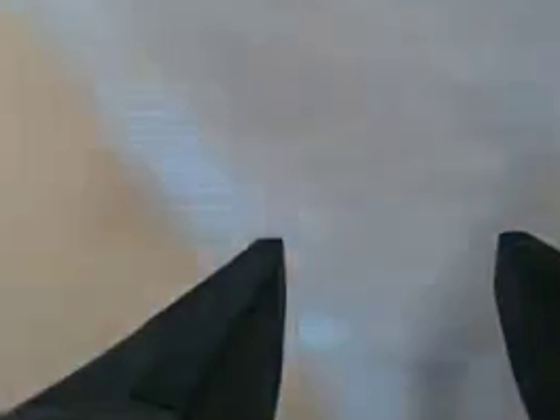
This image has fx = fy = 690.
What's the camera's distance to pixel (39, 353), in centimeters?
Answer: Around 16.4 centimeters.
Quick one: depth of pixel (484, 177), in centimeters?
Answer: Around 19.1 centimeters.
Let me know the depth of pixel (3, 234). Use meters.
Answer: Around 0.171 meters.
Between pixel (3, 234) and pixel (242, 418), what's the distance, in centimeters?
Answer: Around 11.3 centimeters.
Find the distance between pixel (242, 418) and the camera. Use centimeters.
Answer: Around 7.7 centimeters.
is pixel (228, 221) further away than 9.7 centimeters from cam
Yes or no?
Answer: Yes.
